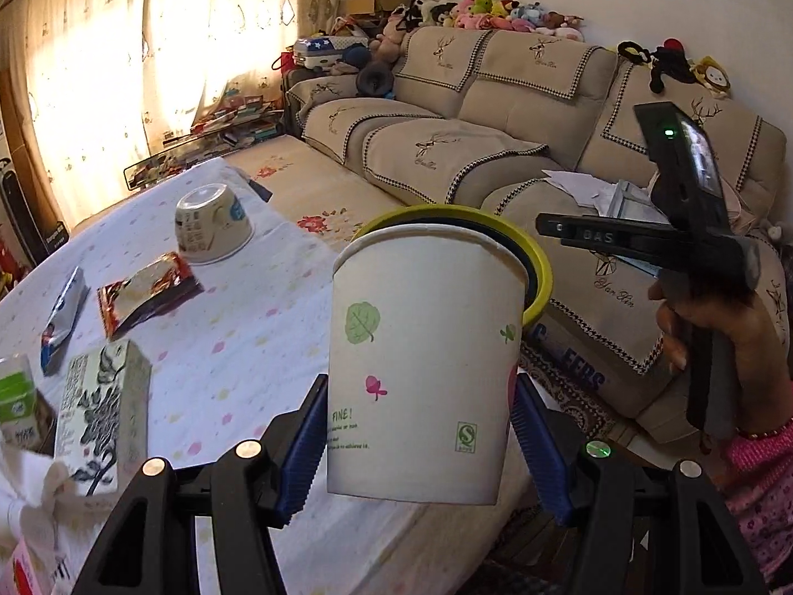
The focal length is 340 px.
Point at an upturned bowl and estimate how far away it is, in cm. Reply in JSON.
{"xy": [213, 222], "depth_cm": 28.6}
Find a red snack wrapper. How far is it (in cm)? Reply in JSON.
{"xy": [146, 295], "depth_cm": 24.8}
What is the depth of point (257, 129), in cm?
204.4
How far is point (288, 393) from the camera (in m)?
0.21
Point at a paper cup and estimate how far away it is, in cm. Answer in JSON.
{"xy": [421, 367], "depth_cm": 8.8}
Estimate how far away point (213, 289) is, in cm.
27.3
